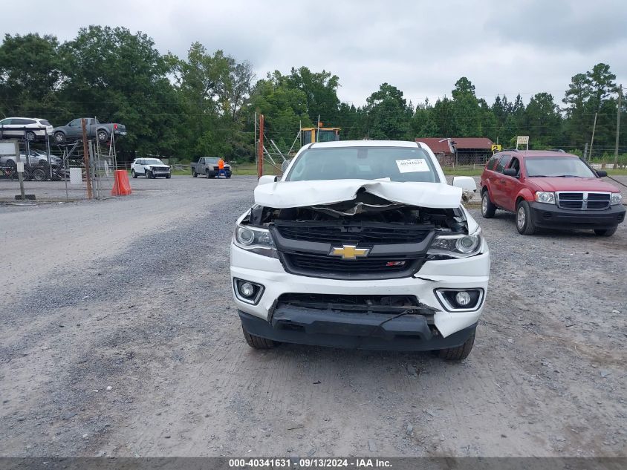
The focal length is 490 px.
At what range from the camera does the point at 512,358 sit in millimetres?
4292

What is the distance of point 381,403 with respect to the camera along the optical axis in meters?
3.49

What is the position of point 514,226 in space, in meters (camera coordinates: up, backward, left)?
(0.22, -11.88, -4.90)

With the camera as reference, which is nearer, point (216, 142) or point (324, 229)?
point (324, 229)

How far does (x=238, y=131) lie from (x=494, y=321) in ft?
232

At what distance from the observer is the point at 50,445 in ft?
9.72

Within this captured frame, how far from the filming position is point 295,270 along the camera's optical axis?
360 cm

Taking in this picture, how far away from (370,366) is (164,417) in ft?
5.56

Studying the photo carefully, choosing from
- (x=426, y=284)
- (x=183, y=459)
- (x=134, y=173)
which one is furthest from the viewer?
(x=134, y=173)

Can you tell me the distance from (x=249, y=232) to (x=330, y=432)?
1609mm

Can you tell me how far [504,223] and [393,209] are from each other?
9.68 metres

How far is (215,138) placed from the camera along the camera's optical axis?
71760 mm

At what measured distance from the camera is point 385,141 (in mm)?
6148

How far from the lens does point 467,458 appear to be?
9.37 feet

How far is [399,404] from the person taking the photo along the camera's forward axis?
3484 millimetres

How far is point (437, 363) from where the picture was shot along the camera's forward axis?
4144 mm

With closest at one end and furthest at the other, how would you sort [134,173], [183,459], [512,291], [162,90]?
[183,459], [512,291], [134,173], [162,90]

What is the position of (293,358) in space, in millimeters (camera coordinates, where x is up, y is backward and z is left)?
(-1073, -4246, 178)

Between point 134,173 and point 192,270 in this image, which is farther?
point 134,173

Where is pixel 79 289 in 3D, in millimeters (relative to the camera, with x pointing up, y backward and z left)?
(-704, -6252, 2994)

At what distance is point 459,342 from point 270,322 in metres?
1.41

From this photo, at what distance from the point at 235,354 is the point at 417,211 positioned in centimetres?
202

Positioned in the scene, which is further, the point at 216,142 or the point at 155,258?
the point at 216,142
